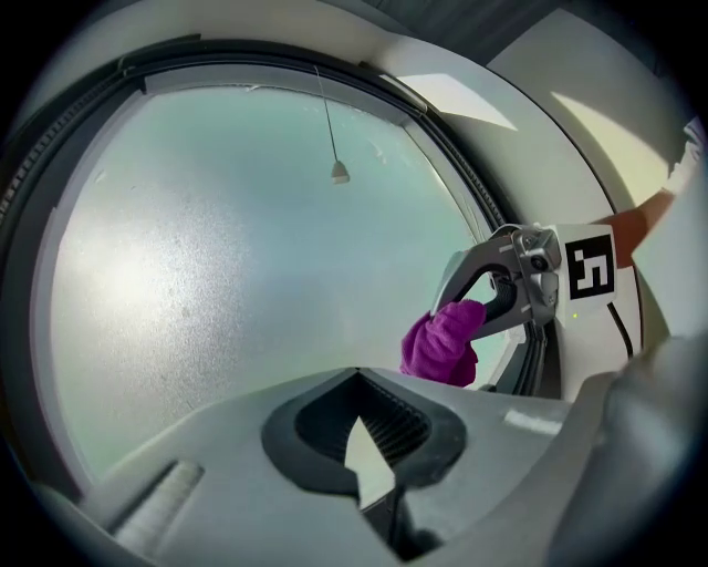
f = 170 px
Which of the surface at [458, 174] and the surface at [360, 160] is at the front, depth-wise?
the surface at [360, 160]
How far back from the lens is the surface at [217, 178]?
5.1 inches
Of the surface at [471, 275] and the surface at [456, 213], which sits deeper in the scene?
the surface at [456, 213]
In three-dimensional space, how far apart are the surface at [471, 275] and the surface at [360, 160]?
9.9 inches
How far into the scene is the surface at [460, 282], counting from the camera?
5.9 inches
